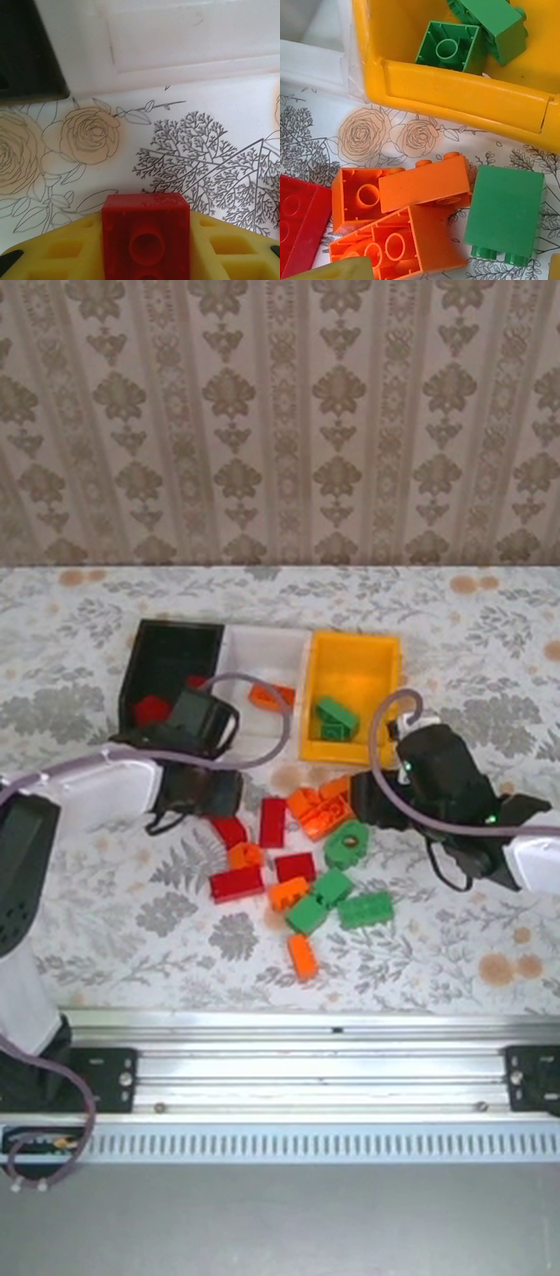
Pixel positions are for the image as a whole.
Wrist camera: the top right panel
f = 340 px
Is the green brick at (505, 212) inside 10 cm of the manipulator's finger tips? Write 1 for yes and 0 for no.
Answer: 1
